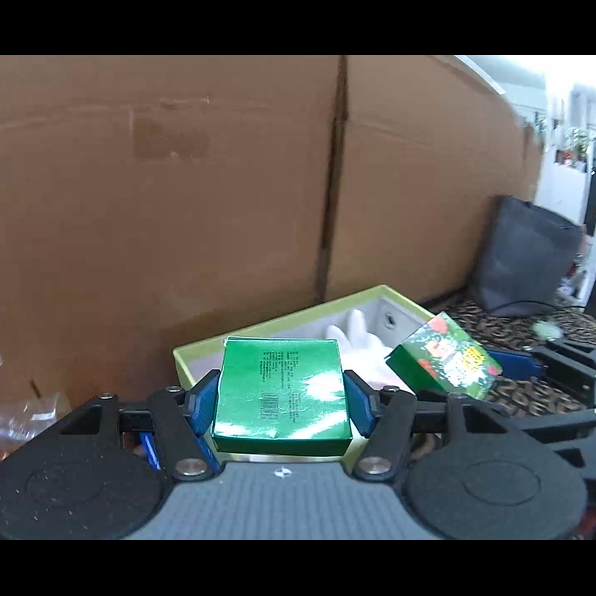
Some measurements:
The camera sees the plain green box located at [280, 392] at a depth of 13.1 cm.
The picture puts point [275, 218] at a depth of 29.4 cm.
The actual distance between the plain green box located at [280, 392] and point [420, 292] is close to 44.3 cm.
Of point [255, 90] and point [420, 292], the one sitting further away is point [420, 292].
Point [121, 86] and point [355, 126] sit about 22.8 cm from each other.
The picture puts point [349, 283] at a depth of 39.0 cm.
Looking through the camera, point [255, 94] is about 22.4 cm away.
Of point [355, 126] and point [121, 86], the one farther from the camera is point [355, 126].
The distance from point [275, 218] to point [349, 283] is 14.3 cm.
